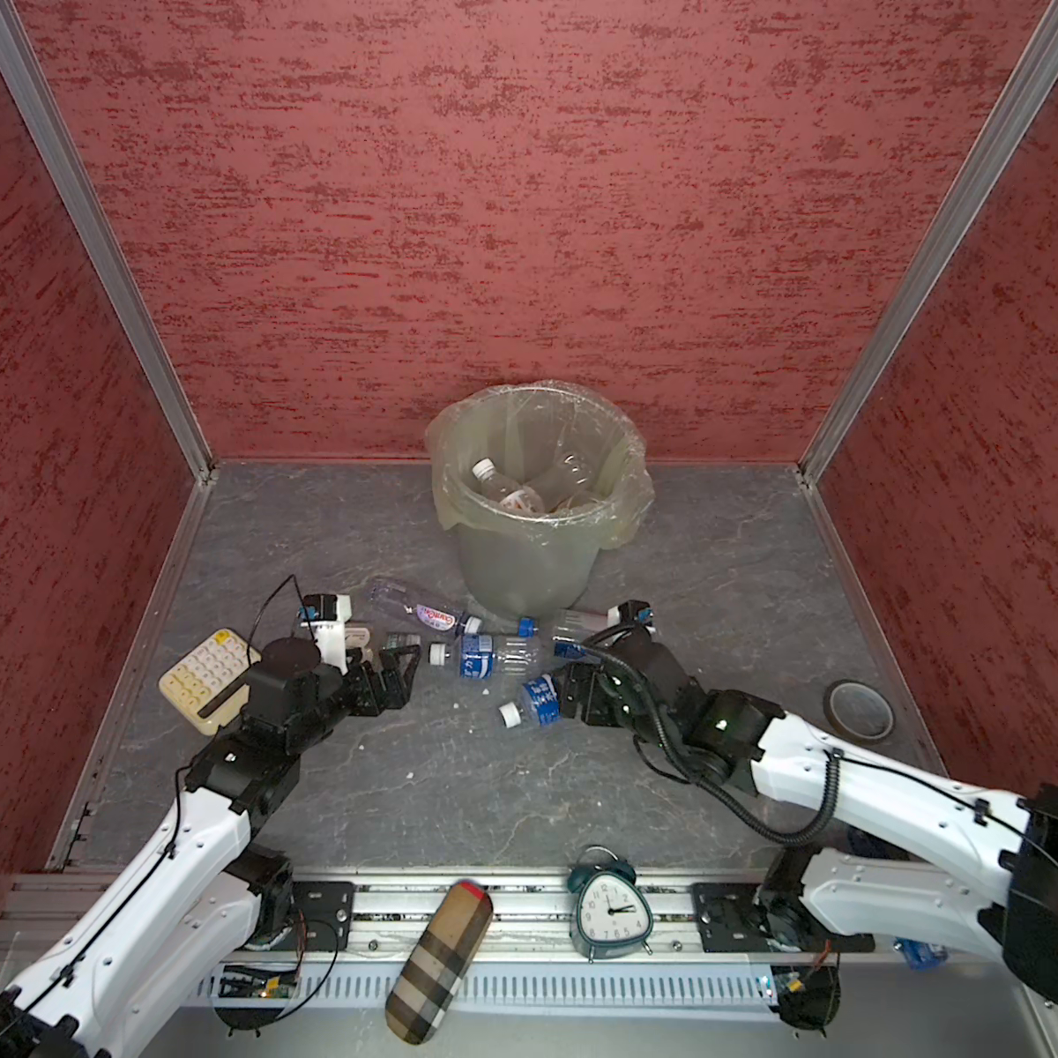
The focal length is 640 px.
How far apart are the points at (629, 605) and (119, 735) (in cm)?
75.5
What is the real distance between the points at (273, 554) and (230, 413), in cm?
29.3
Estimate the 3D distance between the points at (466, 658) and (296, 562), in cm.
37.2
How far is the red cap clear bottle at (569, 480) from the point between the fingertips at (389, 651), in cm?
37.0
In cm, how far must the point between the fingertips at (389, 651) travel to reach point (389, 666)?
9.6
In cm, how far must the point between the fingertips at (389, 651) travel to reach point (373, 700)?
10.9
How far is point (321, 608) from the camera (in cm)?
71.3
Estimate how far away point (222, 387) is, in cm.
114.2
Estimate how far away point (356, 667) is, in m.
0.710
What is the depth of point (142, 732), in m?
0.912
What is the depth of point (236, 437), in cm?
124.2
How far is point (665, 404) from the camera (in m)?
1.157
